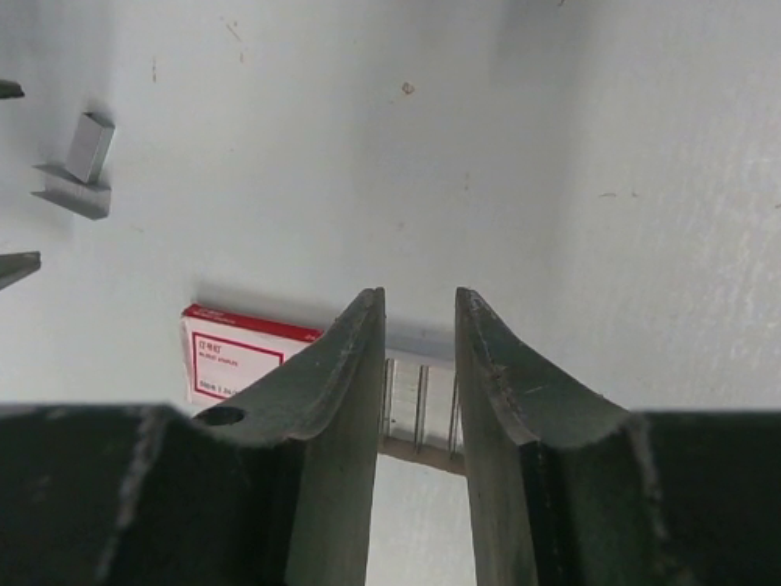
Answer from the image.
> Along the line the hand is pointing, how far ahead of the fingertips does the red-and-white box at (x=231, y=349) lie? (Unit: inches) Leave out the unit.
1.3
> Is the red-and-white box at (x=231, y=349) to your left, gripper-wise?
Yes.
